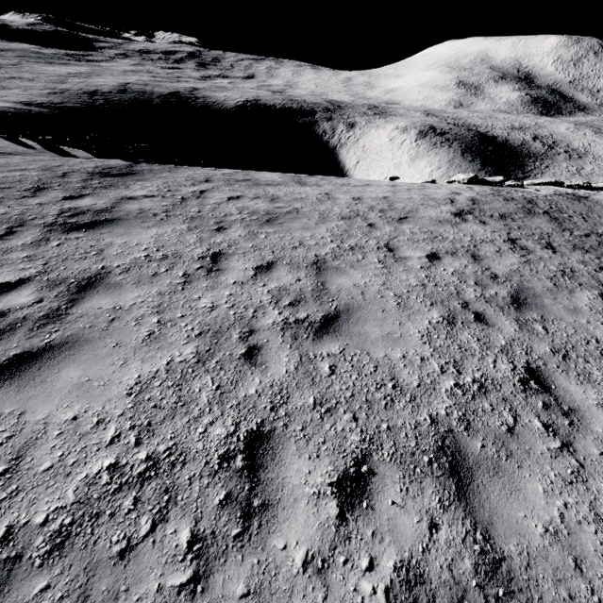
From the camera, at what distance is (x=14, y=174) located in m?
8.72

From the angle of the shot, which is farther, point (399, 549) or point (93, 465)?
point (93, 465)

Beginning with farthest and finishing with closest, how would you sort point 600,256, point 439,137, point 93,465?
1. point 439,137
2. point 600,256
3. point 93,465

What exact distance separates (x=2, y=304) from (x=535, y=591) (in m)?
6.98

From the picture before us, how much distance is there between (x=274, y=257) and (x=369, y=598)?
17.5 feet

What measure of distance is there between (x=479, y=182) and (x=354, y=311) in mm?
16707

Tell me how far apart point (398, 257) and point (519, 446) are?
451cm

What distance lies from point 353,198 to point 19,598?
10.6 m

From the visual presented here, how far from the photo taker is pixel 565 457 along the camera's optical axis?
3432 millimetres

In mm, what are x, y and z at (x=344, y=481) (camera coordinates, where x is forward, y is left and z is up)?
(2968, -426, -1769)

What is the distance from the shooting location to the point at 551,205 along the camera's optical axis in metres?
12.5

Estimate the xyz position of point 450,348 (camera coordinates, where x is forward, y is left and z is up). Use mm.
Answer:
(4691, -2313, -728)

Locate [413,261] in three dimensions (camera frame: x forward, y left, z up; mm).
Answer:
(6951, -2581, 917)

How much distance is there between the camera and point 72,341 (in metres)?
4.01

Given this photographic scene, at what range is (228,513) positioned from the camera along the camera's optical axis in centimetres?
265

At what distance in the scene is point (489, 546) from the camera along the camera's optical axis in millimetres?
2664

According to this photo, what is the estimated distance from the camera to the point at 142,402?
341 centimetres

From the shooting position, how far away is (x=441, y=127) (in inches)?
3092

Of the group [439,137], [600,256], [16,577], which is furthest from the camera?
[439,137]

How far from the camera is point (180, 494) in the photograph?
2.73m

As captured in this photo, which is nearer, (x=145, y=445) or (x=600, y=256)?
(x=145, y=445)

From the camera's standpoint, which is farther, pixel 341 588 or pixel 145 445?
pixel 145 445

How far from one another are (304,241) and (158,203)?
4187 millimetres
